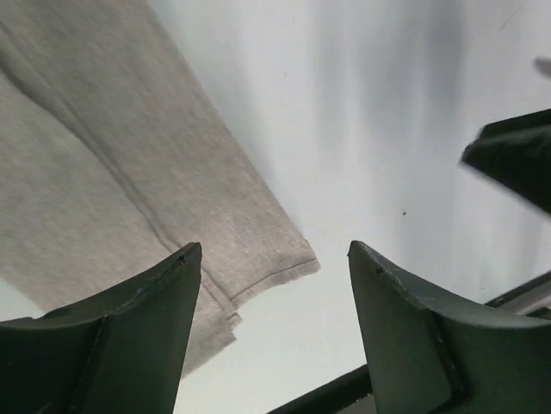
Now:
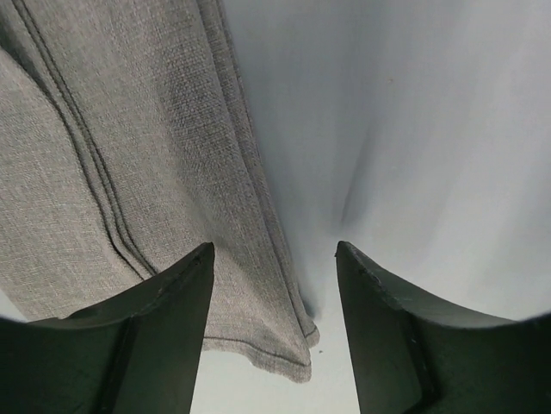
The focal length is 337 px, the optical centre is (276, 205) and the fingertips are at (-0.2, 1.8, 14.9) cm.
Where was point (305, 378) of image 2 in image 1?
[318, 266]
